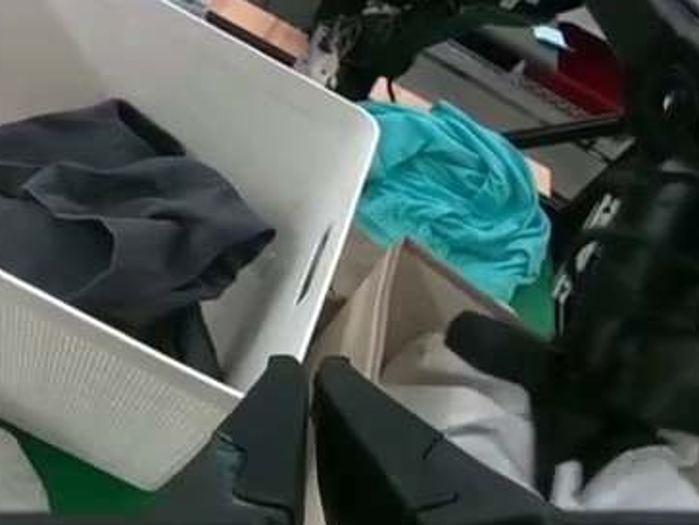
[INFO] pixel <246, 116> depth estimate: 53 centimeters
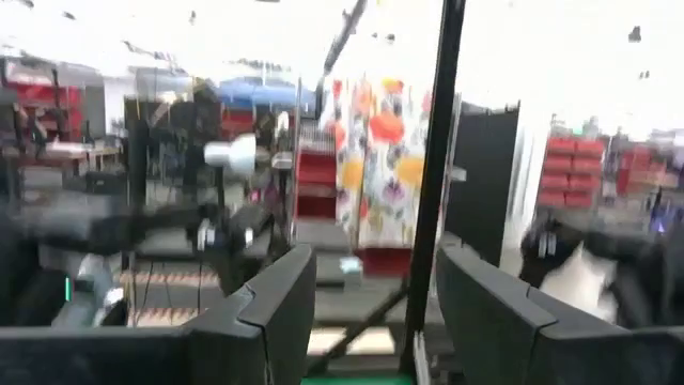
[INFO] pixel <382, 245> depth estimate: 278 centimeters
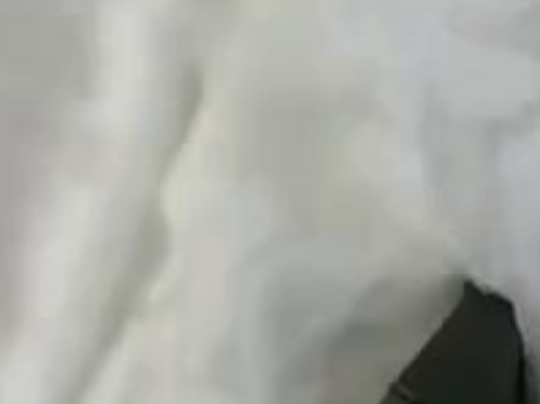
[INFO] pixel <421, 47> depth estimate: 12 centimeters
